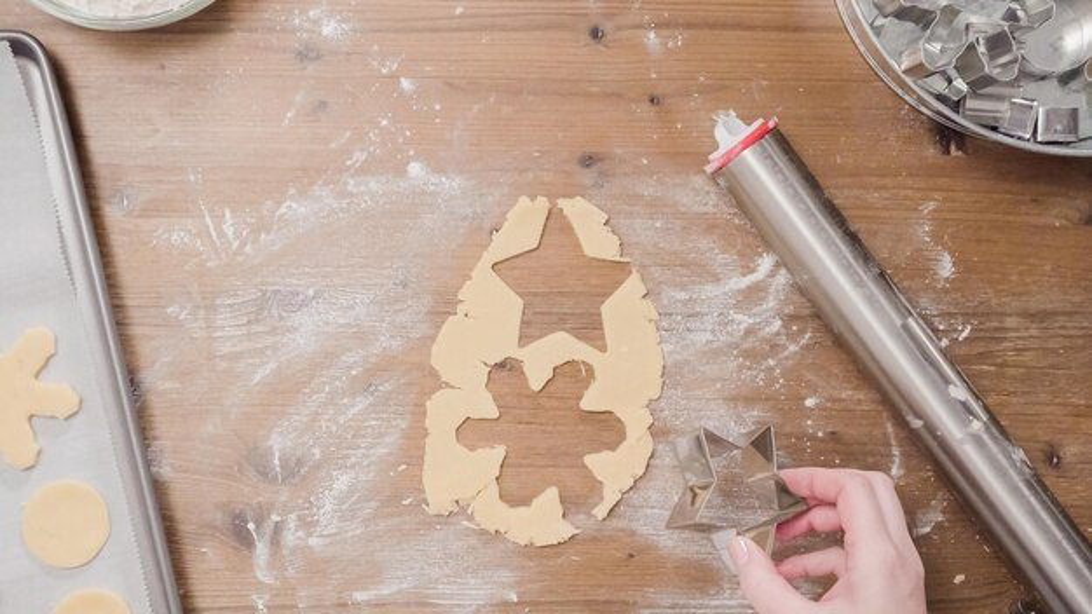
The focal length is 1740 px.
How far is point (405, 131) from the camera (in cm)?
123.8
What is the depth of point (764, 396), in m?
1.246
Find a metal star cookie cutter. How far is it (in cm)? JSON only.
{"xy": [709, 480], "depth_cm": 120.2}
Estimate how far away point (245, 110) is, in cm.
122.9
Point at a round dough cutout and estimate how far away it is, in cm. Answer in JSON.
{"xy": [65, 524], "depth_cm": 119.5}
